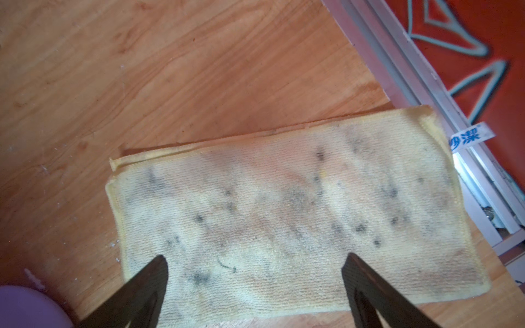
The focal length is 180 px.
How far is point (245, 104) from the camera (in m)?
0.17
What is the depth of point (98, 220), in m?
0.18
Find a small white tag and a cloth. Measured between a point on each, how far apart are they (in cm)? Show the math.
Small white tag: pixel (456, 144), depth ≈ 15.1 cm
Cloth: pixel (256, 210), depth ≈ 16.8 cm
Offset in the image plane ≈ 17.4 cm
Depth offset = 16.8 - 15.1 = 1.7 cm
Distance = √(offset in the image plane² + depth offset²) = √(17.4² + 1.7²) = 17.5 cm
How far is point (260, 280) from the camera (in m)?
0.17
